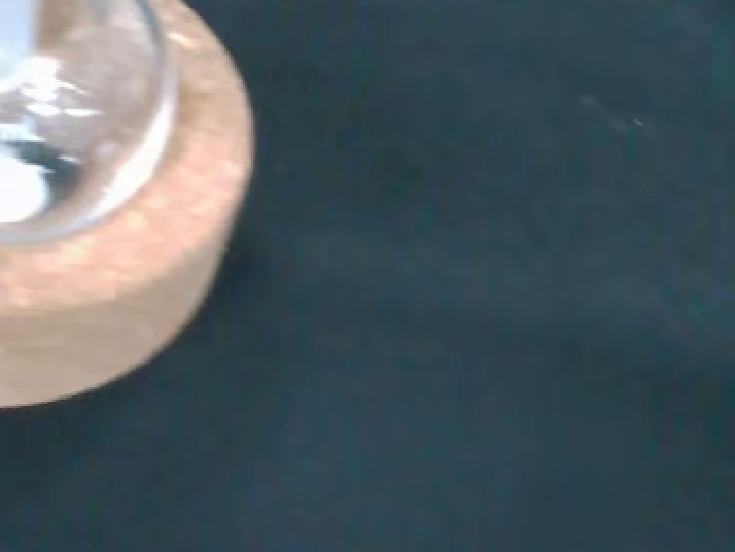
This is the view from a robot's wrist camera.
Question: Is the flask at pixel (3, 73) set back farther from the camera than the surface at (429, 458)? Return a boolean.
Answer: false

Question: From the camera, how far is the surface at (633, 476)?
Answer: about 23.0 cm

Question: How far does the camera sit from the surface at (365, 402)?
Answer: about 22.2 cm

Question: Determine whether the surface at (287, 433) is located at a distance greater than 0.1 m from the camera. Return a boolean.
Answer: true

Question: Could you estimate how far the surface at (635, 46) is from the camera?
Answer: about 29.7 cm

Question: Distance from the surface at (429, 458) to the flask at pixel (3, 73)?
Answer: about 9.7 cm

